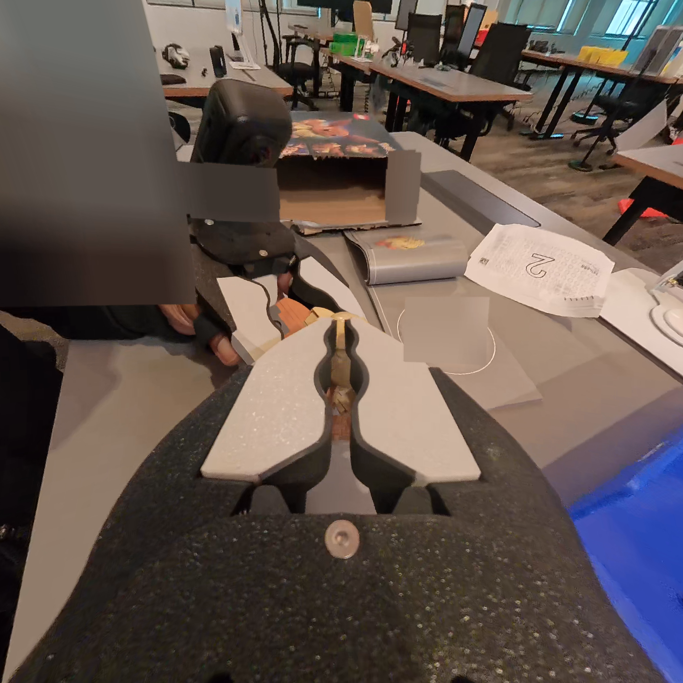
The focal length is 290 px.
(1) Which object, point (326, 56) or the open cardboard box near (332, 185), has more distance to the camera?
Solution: Point (326, 56)
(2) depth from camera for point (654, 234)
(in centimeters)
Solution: 227.5 cm
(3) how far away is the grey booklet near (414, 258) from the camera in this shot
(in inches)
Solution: 13.8 in
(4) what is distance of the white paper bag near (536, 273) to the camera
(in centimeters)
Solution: 39.6 cm
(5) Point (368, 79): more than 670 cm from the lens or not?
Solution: Nope
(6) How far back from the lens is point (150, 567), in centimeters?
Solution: 4.6 cm
